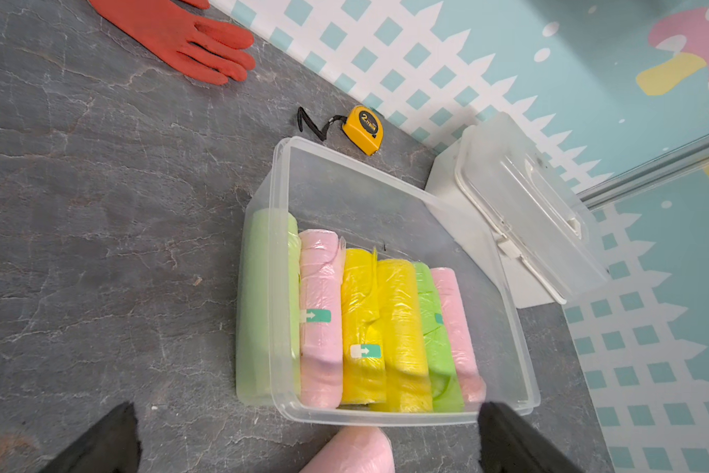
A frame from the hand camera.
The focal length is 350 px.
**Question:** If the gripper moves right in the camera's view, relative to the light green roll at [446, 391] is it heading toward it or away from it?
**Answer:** toward it

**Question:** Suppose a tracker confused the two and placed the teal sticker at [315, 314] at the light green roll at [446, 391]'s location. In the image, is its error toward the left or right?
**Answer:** right

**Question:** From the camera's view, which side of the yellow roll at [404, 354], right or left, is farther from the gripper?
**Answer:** right

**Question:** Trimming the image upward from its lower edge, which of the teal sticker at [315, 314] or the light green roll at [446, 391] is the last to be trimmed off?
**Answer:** the teal sticker

